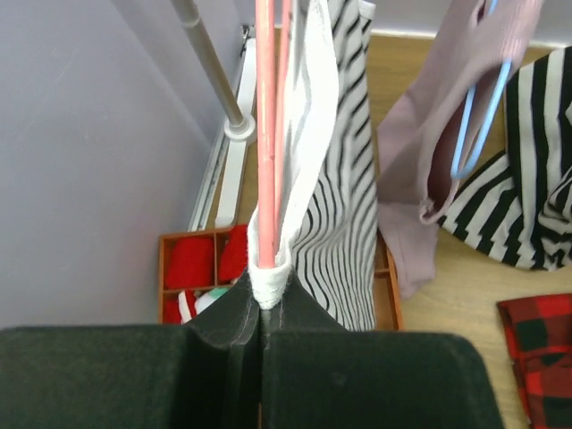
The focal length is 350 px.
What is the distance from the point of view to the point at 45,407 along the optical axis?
2.9cm

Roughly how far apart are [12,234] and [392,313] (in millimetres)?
455

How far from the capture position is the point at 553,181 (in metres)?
0.49

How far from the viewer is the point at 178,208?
1.928 feet

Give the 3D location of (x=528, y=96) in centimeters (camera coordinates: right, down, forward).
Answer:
(38.0, -19.2, 54.7)

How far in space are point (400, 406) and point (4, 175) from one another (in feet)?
1.19

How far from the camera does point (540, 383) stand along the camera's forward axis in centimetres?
44.3

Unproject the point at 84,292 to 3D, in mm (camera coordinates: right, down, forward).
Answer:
(-238, 86, 404)

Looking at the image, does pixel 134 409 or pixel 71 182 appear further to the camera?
pixel 71 182

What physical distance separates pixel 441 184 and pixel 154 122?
0.38 meters

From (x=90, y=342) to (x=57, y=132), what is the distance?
0.37 meters

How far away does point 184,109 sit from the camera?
1.810 ft

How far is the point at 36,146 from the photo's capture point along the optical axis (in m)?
0.31

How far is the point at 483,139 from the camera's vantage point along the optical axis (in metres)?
0.19

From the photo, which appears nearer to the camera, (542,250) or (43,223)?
(43,223)

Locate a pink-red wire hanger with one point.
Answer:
(264, 134)

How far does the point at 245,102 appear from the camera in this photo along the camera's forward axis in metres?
0.63

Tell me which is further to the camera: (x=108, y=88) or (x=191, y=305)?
(x=191, y=305)
